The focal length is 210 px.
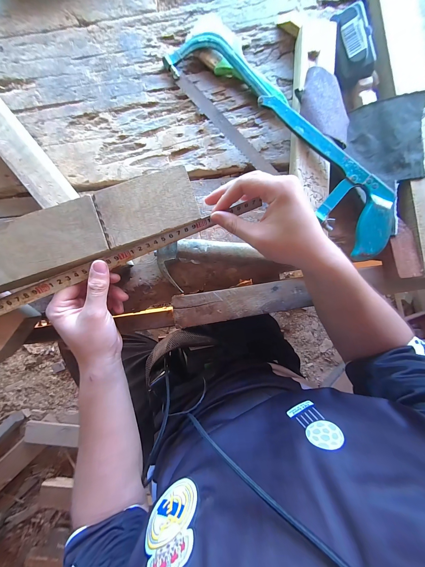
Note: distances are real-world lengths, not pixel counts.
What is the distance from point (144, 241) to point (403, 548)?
0.313 meters

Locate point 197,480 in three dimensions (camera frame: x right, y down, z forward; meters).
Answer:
(-0.016, 0.209, 0.226)

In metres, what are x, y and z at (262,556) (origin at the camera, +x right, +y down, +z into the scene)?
(0.036, 0.195, 0.152)

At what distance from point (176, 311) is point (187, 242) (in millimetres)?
106

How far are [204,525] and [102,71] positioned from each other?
0.595m

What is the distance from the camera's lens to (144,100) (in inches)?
13.60

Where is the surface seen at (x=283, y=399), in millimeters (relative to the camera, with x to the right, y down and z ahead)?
(96, 157, 289)

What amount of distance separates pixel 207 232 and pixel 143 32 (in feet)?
1.115

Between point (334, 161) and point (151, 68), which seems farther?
point (151, 68)

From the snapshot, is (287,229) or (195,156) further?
(195,156)

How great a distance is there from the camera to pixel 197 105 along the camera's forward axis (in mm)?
341

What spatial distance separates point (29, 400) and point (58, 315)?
3.679 feet

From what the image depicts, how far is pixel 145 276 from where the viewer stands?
336mm

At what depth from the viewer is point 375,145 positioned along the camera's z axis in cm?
32.7

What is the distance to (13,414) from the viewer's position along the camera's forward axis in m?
0.953

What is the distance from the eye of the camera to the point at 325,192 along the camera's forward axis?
317 mm

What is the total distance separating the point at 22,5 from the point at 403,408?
742 millimetres

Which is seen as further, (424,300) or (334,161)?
(424,300)

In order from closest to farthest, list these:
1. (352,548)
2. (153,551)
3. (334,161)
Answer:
(352,548)
(153,551)
(334,161)

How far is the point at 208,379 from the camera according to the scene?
36.9 cm

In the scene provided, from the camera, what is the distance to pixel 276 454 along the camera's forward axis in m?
0.211

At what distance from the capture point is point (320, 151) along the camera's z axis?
0.306 metres

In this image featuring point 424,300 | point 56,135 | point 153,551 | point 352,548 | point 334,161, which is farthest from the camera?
point 424,300
